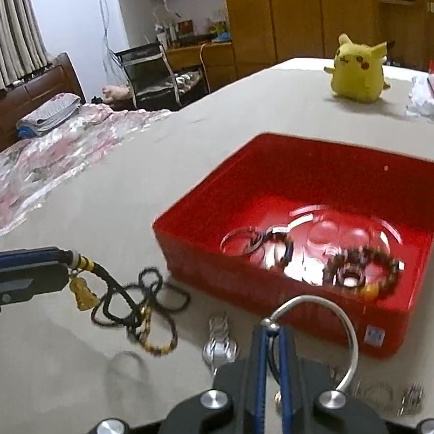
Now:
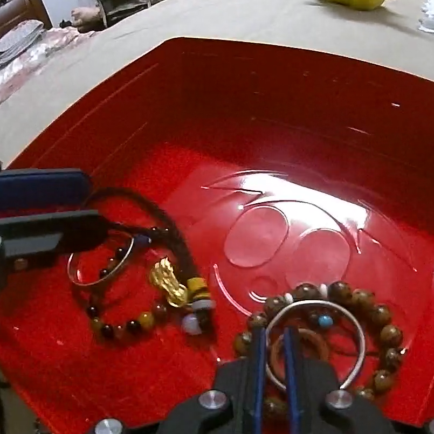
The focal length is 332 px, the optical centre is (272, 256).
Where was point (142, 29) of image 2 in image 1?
[208, 118]
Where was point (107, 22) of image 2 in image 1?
[136, 102]
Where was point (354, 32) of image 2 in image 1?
[361, 123]
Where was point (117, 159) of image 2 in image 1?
[235, 200]
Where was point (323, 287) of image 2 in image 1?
[358, 248]
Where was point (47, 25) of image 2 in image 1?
[82, 99]
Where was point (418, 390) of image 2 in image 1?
[409, 288]
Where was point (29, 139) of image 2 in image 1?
[149, 187]
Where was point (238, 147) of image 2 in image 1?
[304, 196]
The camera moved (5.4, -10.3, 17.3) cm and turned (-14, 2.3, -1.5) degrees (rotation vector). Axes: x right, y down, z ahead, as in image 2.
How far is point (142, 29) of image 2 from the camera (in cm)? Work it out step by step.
Match in image 1: (208, 118)
Lens distortion: too large to triangulate
Depth by eye ≈ 41.3 cm
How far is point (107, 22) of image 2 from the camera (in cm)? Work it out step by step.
Match in image 1: (136, 102)
Lens distortion: too large to triangulate
Depth by eye ≈ 172.3 cm
